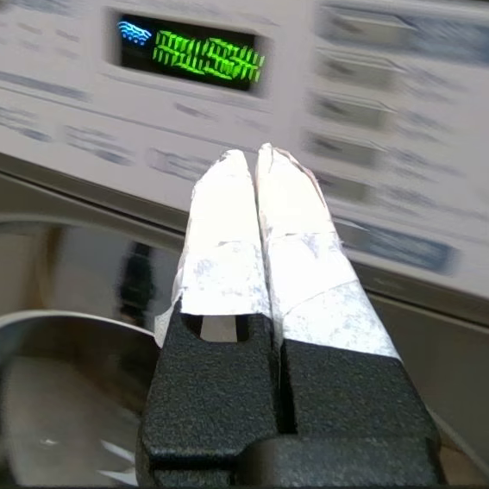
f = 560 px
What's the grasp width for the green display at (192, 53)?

about 0.024 m

